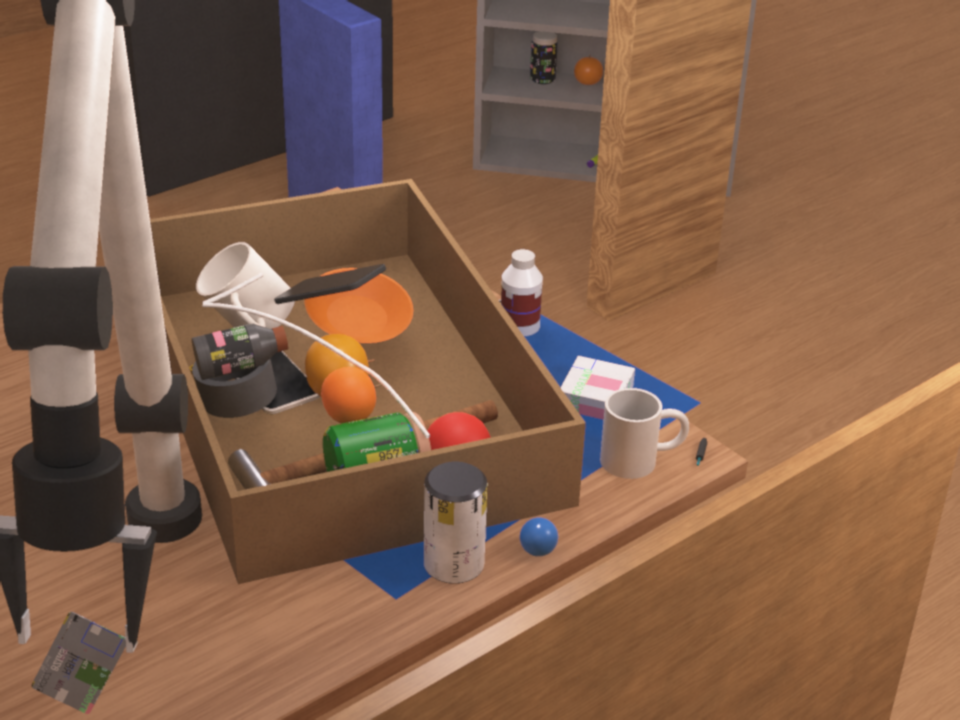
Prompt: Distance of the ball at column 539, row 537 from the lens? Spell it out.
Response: One hundred seventy centimetres

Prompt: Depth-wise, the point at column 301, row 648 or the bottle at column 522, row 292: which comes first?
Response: The point at column 301, row 648

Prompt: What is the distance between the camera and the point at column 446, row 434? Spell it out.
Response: One hundred seventy-seven centimetres

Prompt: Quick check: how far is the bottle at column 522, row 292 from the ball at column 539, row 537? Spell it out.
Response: Forty-five centimetres

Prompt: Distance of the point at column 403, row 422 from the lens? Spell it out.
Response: One hundred seventy-seven centimetres

